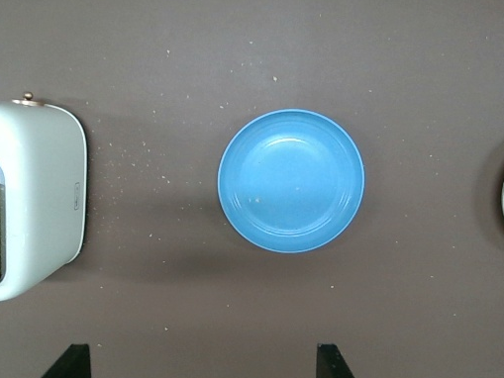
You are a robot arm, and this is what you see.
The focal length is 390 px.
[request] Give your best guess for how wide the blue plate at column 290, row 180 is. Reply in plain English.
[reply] To fit around the blue plate at column 290, row 180, the fingers should spread 19.9 cm.
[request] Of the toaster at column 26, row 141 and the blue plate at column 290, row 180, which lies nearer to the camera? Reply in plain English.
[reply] The toaster at column 26, row 141 and the blue plate at column 290, row 180 differ in depth, and the closer of them is the toaster.
